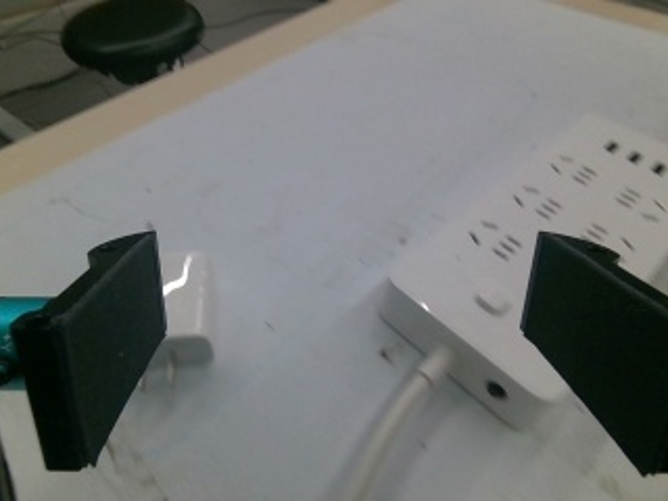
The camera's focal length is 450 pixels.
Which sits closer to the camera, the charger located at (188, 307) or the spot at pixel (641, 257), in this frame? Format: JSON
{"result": "charger located at (188, 307)"}
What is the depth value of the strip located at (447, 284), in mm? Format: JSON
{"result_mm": 212}
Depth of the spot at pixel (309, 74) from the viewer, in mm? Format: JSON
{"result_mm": 393}
